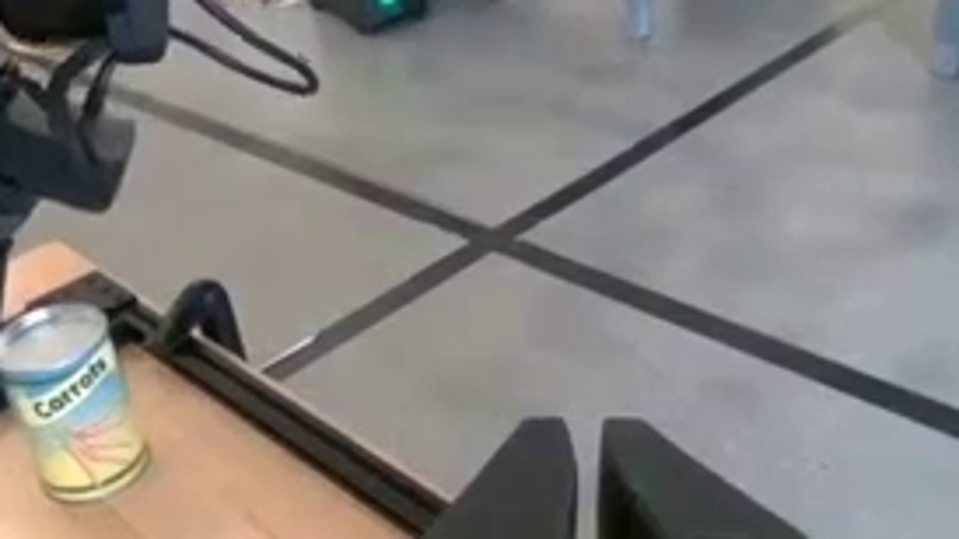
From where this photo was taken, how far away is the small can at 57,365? ~63.0 cm
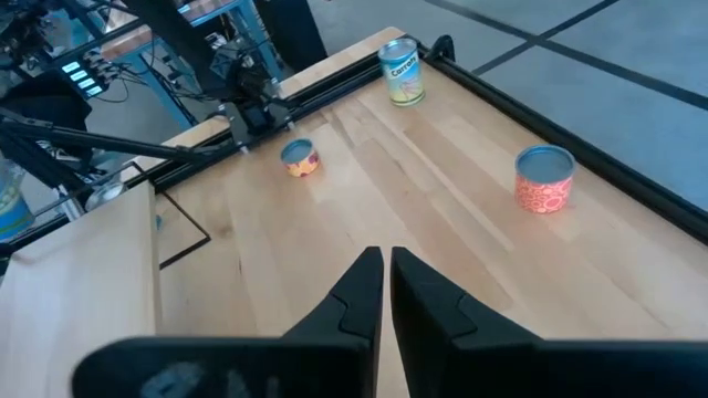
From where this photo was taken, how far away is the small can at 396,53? ~61.2 cm
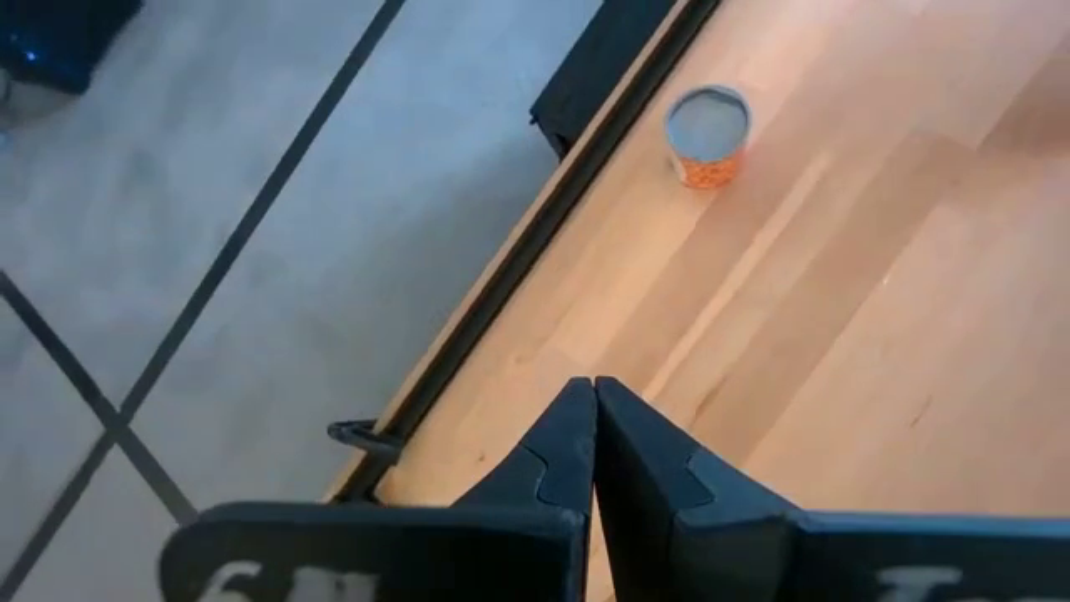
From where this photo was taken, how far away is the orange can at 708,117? ~42.0 cm
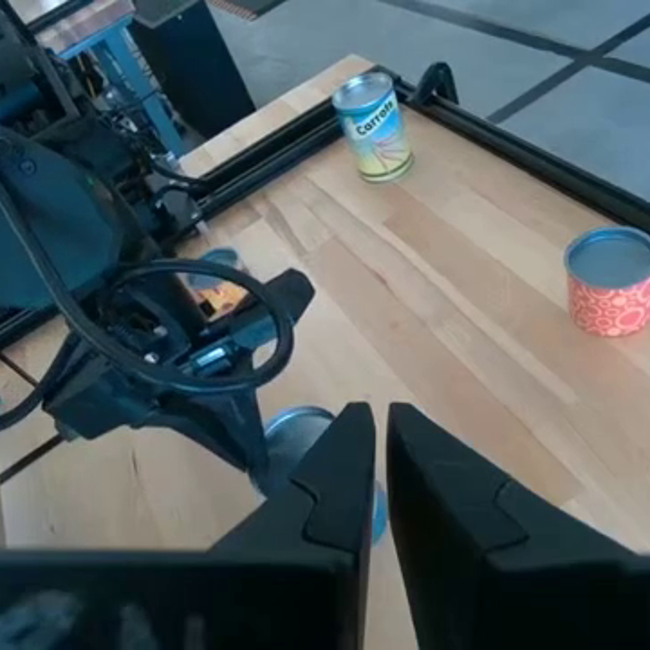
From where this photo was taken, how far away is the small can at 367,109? ~61.2 cm
